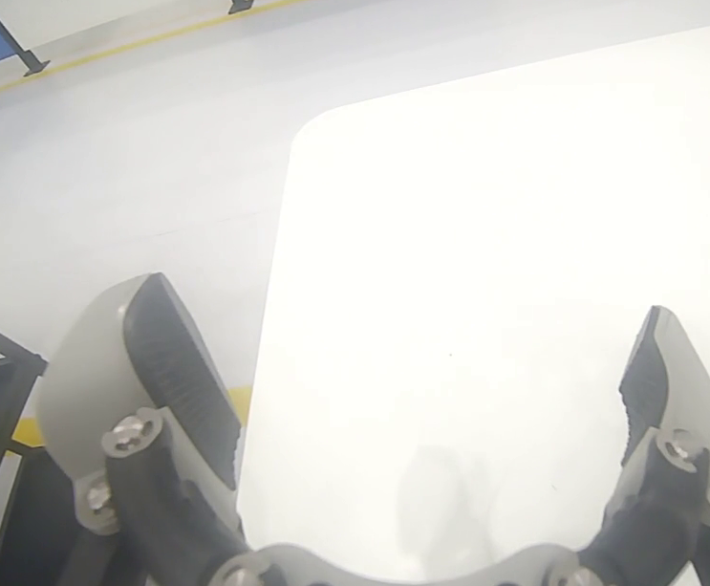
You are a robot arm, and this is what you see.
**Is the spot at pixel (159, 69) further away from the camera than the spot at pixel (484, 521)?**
yes

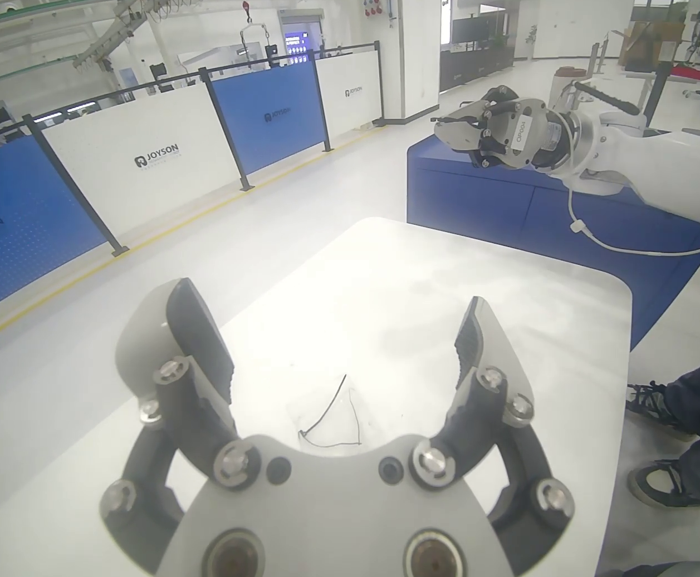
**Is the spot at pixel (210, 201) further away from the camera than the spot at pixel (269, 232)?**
yes

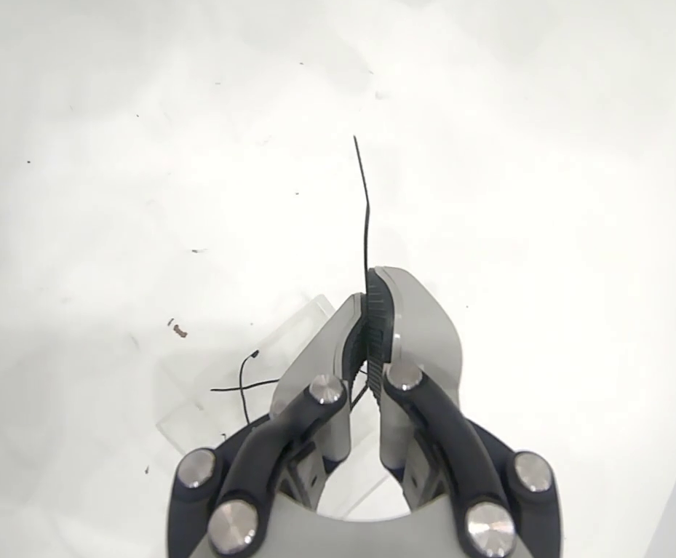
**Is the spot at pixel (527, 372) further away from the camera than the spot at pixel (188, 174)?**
yes

